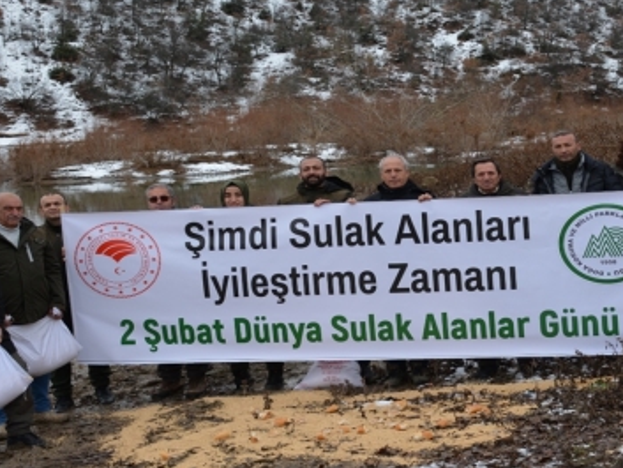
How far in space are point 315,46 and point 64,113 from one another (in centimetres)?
1951

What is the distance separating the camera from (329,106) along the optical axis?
4411cm

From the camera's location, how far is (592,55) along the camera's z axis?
63.6 metres

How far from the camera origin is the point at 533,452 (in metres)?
4.81

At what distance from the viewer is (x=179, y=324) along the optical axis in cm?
714

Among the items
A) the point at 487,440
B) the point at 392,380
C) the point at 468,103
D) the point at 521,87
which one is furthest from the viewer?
the point at 521,87

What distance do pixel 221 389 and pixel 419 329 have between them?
72.5 inches

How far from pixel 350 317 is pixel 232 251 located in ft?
3.39

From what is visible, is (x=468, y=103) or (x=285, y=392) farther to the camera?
(x=468, y=103)

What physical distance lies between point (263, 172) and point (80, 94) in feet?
94.4

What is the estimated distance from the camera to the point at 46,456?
6281mm

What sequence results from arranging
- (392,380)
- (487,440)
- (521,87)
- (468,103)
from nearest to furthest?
1. (487,440)
2. (392,380)
3. (468,103)
4. (521,87)

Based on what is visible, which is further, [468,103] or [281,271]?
[468,103]

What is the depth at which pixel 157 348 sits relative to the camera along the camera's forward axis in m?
7.20

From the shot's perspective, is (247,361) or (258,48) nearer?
(247,361)

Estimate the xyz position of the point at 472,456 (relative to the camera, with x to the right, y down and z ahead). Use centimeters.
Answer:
(88, 122, 494)

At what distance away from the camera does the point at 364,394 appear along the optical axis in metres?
6.57

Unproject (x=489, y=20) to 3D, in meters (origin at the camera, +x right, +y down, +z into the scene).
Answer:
(13.99, -16.81, 70.18)

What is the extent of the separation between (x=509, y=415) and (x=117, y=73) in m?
59.4

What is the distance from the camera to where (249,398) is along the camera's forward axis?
6908 millimetres

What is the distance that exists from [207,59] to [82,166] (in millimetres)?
29993

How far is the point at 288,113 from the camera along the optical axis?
146 feet

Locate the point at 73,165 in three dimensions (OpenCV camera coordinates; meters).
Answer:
(-9.36, -2.73, 36.93)
